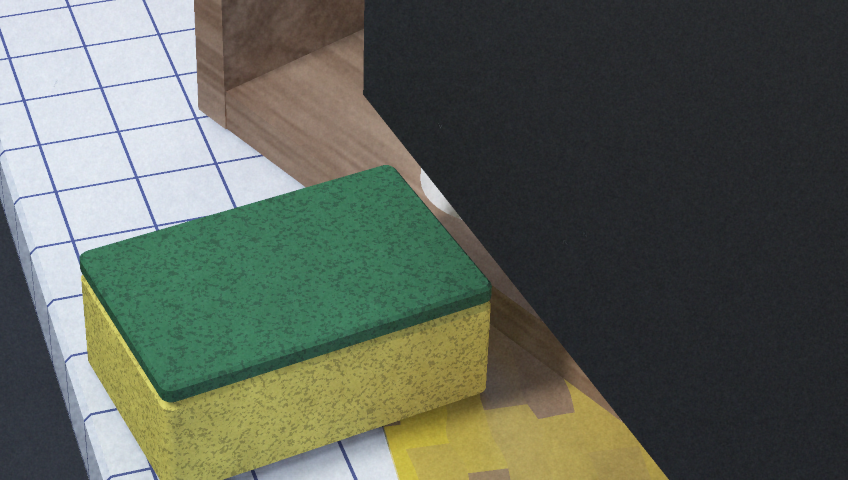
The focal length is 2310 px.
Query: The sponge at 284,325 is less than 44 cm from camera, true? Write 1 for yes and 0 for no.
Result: 0
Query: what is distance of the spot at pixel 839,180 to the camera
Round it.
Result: 36 cm
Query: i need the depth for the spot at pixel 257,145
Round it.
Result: 75 cm
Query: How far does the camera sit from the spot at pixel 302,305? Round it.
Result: 63 cm
